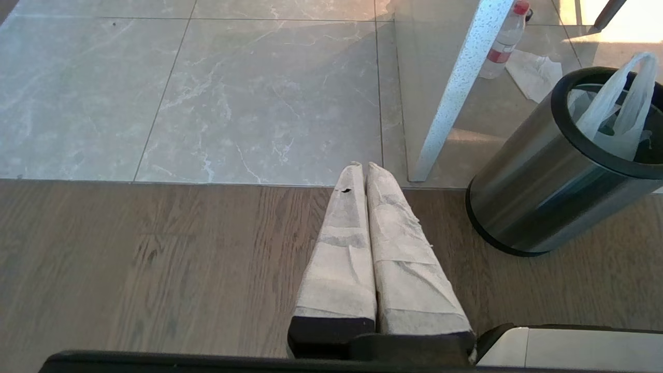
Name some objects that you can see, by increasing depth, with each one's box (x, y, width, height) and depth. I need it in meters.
- white plastic bag: [576, 52, 82, 109], 0.510 m
- metal trash can: [466, 67, 197, 189], 0.549 m
- clear plastic bottle: [479, 0, 50, 79], 0.851 m
- white paper tissue: [506, 50, 57, 53], 0.981 m

